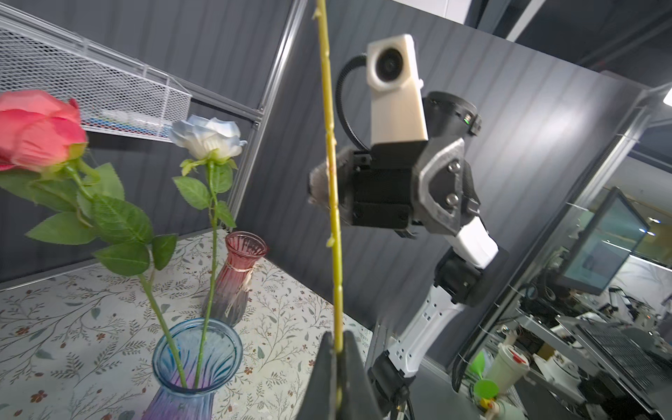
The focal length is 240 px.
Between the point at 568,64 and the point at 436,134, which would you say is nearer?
the point at 436,134

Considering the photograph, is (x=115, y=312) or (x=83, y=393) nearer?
(x=83, y=393)

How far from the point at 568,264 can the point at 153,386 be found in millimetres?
885

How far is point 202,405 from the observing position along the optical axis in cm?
29.9

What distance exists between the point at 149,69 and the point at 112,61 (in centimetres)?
6.6

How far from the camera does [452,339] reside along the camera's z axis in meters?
0.802

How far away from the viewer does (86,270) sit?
55.8 centimetres

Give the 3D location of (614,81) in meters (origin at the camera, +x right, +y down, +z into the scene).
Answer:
(0.707, -0.306, 0.597)

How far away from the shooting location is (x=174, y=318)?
0.555m

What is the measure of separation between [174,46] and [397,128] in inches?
24.76

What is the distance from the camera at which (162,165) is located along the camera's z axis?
0.667 meters

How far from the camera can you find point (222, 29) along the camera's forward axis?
24.93 inches

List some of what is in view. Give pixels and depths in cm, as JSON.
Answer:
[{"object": "white rose", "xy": [207, 134], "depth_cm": 30.9}]

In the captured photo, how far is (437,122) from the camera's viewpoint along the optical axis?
0.822 ft

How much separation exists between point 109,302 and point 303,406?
2.253 ft

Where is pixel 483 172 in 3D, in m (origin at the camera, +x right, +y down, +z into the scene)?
(0.445, -0.108, 0.711)

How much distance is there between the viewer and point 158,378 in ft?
0.828

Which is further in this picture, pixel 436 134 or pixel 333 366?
pixel 436 134
